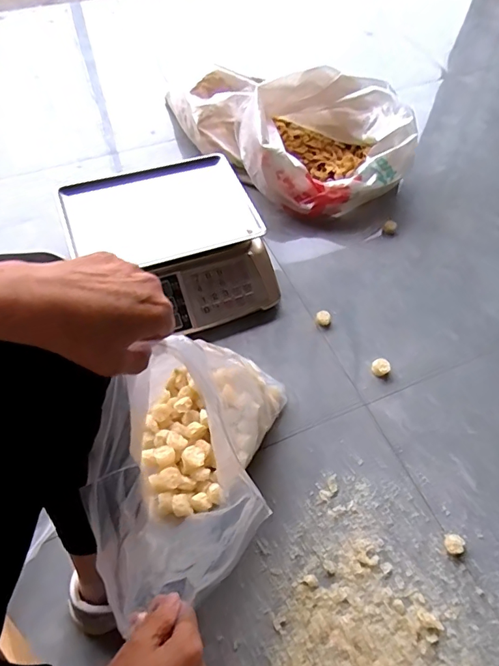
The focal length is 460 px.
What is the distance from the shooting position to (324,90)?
986 mm

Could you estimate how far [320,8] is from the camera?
4.736 ft

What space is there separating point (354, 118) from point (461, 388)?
0.633m

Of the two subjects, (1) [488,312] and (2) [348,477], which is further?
(1) [488,312]

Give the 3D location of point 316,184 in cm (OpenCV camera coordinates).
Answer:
(13.6, -29.9, 92.8)

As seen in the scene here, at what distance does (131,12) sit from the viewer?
136.8 centimetres

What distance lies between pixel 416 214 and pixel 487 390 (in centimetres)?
39.5

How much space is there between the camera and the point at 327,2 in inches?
56.22

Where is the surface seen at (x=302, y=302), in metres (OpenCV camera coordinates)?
(0.099, -0.057, 0.860)

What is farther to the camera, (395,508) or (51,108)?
(51,108)

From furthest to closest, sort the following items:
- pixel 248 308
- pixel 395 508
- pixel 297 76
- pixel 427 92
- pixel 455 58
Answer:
pixel 455 58
pixel 427 92
pixel 297 76
pixel 248 308
pixel 395 508

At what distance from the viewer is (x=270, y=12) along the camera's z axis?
145.9cm

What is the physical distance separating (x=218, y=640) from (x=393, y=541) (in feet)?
0.884

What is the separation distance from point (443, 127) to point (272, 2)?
74.1 cm

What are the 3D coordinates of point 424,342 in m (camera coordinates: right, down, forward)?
(0.312, 0.017, 0.822)

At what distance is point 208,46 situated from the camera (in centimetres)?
154.4

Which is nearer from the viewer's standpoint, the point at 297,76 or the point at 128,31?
the point at 297,76

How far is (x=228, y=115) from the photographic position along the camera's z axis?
99.2cm

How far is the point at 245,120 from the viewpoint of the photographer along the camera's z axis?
0.984 meters

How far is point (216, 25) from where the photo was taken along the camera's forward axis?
147.3cm

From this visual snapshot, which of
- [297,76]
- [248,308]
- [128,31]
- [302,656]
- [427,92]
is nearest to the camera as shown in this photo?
[302,656]

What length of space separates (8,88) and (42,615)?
125.4 cm

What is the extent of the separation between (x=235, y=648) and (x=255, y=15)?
5.449 ft
